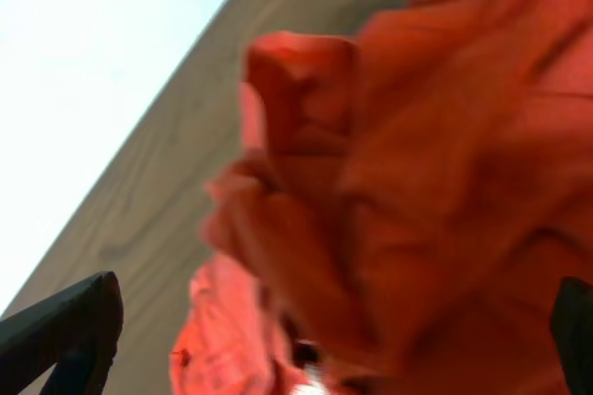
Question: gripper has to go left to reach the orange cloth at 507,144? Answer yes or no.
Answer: No

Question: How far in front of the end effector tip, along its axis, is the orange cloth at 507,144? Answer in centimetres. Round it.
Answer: ~4 cm

